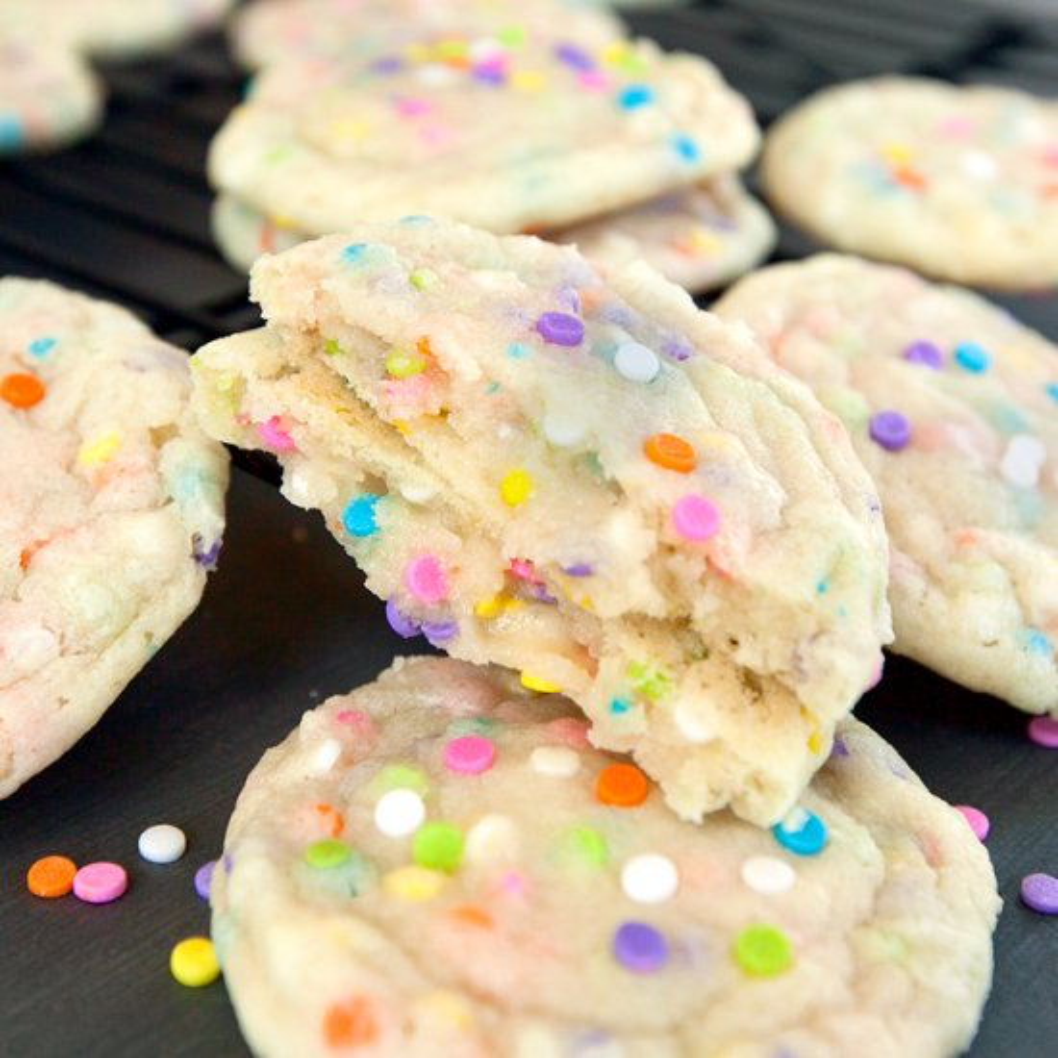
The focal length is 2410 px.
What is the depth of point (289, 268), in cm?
21.2
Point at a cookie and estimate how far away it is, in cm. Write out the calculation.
Pixel: (574, 489)
Opposite edges: (256, 264), (856, 691)
Apparent span = sqrt((856 - 256)^2 + (691 - 264)^2) = 736 px
True span ≈ 6.2 cm
Depth = focal length * true span / apparent span = 2410 * 6.2 / 736 = 20.3 cm
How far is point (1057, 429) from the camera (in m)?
0.246
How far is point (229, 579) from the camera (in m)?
0.243
